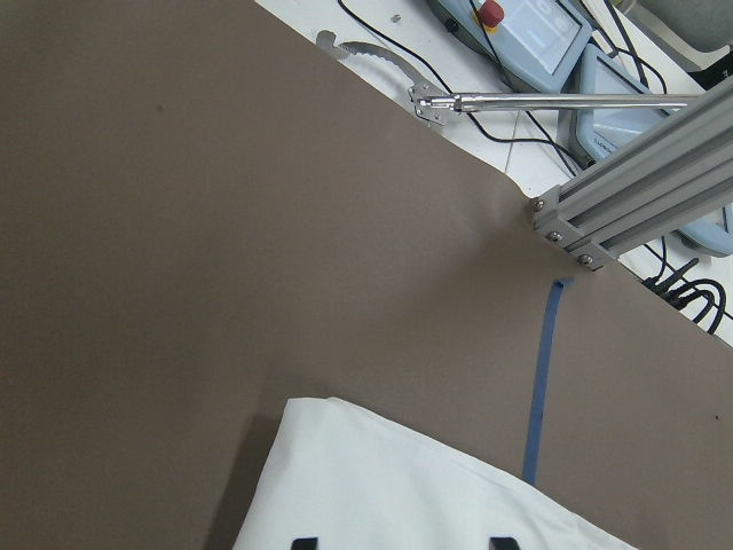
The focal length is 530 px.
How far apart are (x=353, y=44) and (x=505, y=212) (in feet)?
0.820

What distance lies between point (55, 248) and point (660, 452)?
15.51 inches

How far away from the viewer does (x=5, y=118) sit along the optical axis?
23.8cm

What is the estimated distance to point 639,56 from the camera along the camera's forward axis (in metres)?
0.889

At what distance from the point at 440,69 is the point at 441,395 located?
1.388 feet

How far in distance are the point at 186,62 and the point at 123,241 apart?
0.119 m

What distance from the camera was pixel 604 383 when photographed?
37.1cm

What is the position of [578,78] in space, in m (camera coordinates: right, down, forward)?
(0.277, -0.262, 0.697)

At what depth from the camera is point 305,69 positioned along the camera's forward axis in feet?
1.125

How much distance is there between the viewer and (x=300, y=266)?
0.286m

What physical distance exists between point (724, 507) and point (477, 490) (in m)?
0.240

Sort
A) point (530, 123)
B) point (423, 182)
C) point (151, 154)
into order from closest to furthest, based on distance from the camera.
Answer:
point (151, 154), point (423, 182), point (530, 123)

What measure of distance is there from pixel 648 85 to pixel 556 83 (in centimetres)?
29.6

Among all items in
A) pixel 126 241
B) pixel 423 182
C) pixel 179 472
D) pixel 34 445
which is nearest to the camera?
pixel 34 445

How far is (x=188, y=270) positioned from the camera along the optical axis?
0.834 ft

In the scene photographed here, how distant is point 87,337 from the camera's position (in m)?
0.221

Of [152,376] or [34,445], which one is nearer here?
[34,445]

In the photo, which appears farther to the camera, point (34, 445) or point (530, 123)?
point (530, 123)

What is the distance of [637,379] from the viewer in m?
0.392

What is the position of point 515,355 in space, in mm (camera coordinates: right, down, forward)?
(95, 49, 339)

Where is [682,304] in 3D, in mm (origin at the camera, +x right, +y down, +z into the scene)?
(337, 28, 570)

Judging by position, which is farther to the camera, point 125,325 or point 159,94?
point 159,94

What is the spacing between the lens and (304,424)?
23.6cm
